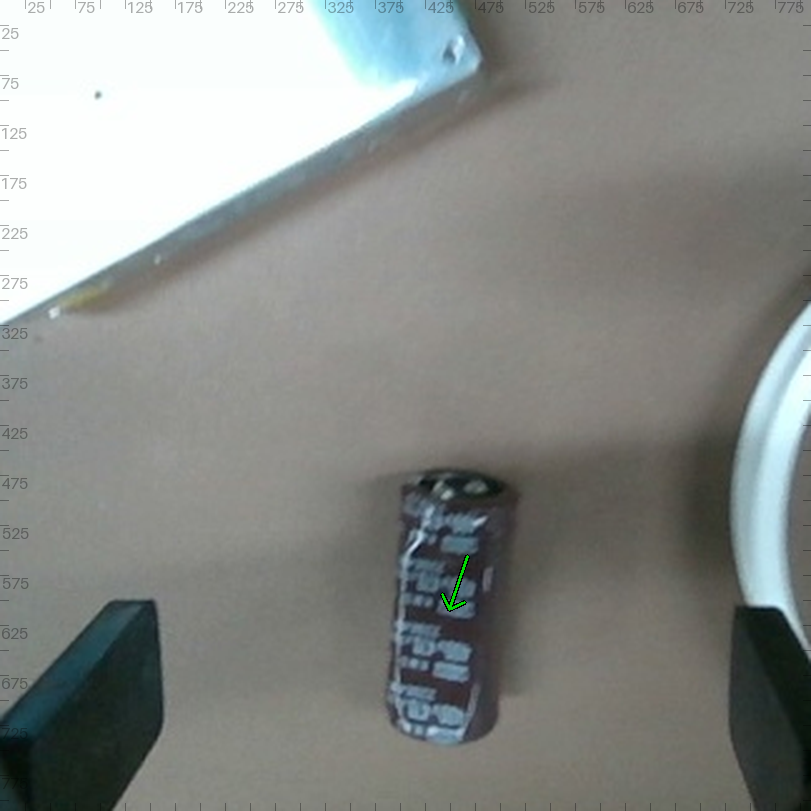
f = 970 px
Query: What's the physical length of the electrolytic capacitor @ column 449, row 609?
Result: 66 millimetres
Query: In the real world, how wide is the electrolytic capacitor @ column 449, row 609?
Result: 25 millimetres
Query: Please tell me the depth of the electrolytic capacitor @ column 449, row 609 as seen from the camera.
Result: 234 millimetres
